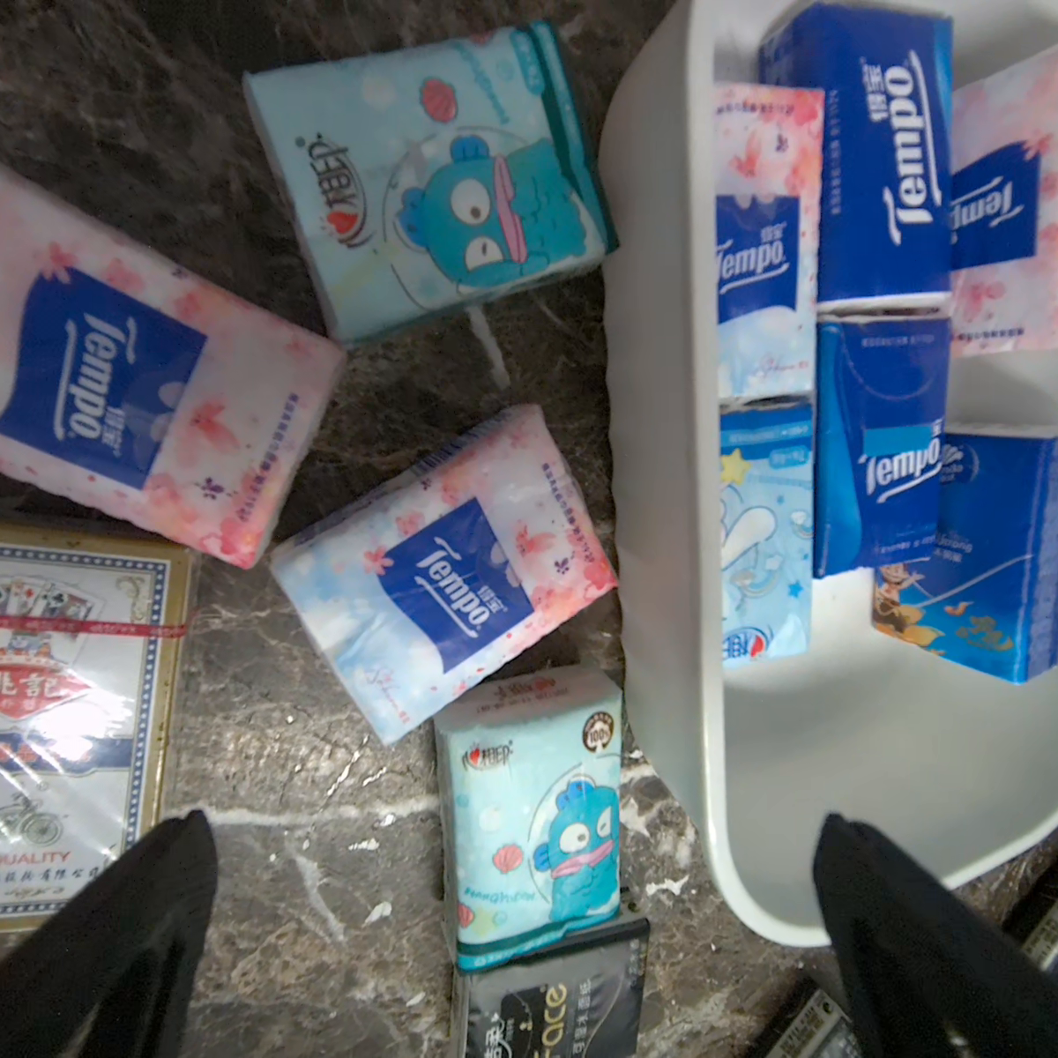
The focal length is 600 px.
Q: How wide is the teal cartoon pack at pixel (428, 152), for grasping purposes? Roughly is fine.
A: 3 inches
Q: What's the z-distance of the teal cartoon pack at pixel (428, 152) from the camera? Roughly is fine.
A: 5 inches
